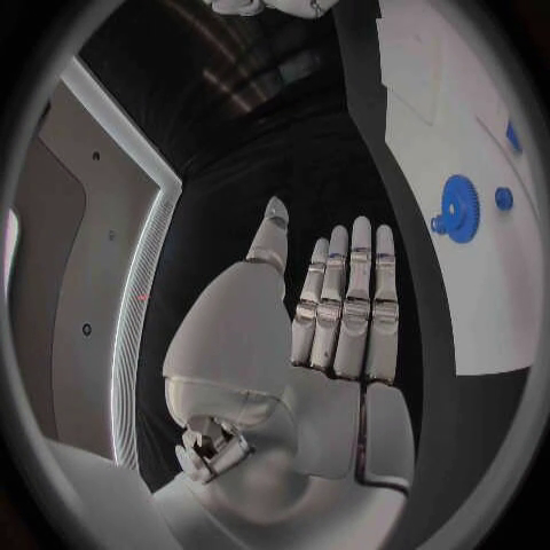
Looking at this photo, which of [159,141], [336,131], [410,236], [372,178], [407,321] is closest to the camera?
[410,236]

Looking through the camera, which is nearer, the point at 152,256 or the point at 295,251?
the point at 295,251

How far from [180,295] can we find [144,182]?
110.7 cm

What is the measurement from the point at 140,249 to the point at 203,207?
76.6 cm

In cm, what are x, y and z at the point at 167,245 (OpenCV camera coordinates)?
(-108.3, -24.1, 132.6)

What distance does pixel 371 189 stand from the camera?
677mm

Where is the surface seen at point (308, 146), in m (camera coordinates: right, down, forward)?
(0.228, -0.724, 0.924)

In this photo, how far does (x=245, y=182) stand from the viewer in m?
1.07

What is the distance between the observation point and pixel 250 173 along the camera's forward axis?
107.9cm

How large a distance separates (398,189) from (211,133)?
60.45 inches

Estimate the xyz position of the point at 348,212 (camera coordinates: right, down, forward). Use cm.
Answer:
(36.3, -25.3, 69.9)

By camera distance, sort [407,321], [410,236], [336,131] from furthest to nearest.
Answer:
1. [336,131]
2. [407,321]
3. [410,236]

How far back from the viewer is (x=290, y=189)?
0.88 metres

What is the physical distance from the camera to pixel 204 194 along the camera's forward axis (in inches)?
50.30

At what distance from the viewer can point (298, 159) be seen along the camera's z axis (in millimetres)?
925

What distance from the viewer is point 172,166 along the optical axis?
4.604ft

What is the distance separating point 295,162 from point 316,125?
36.9 centimetres

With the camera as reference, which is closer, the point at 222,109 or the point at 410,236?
the point at 410,236

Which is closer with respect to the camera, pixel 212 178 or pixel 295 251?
pixel 295 251

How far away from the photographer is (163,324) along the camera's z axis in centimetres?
104.9

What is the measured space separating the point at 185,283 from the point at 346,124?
153.1 cm

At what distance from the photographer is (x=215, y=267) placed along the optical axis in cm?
95.4

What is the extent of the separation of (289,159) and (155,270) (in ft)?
4.99
